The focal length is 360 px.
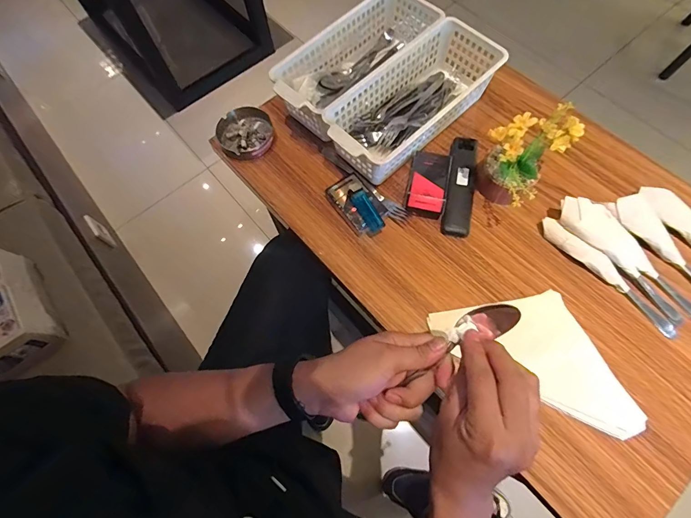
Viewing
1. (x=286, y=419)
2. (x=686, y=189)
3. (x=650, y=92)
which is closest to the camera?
(x=286, y=419)

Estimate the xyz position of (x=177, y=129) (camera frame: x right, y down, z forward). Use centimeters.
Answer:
(-62.2, -47.8, 133.2)

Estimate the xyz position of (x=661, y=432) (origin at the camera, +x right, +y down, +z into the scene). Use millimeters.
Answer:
(377, 208, 431)

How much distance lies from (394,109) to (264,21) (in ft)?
2.941

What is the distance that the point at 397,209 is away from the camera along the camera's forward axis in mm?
545

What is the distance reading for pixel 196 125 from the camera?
1360 mm

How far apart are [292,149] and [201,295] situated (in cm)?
89.5

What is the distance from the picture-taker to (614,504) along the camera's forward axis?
1.315 feet

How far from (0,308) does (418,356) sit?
664 mm

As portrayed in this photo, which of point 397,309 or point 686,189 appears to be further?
point 686,189

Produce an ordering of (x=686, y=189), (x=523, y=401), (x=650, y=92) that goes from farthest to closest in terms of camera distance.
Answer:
(x=650, y=92), (x=686, y=189), (x=523, y=401)

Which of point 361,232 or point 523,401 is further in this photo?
point 361,232

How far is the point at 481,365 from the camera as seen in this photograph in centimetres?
29.5

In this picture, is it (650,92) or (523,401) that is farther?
(650,92)

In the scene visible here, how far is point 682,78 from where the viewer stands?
1.206 metres

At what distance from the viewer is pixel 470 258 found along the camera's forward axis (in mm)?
528

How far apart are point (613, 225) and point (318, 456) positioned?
52.3cm

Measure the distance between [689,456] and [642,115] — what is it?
1211mm

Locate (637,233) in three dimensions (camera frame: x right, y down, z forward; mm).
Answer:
(408, -36, 504)

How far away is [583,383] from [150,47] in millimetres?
1369

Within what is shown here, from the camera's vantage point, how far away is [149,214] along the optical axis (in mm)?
1129

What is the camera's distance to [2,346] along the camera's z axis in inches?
21.80

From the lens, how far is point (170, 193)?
1.146m
